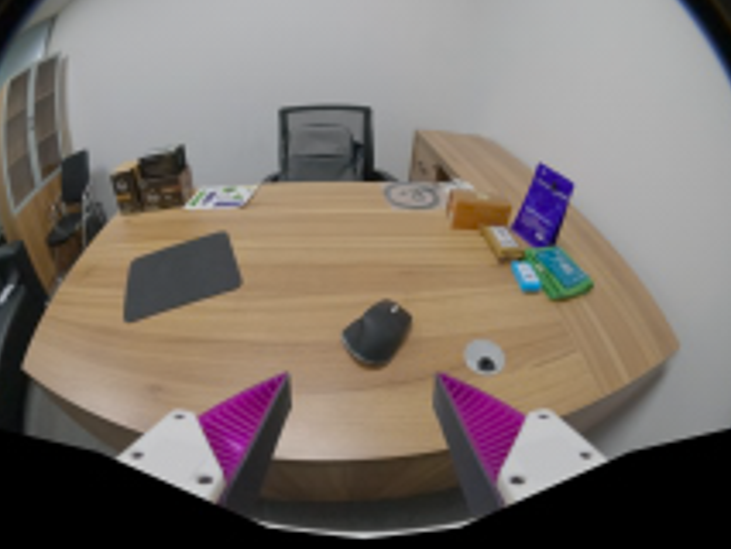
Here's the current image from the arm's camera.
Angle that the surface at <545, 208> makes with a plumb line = 8 degrees
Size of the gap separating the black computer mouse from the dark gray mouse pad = 22.4 centimetres
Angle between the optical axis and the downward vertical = 49 degrees
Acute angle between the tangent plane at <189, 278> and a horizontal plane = 1 degree
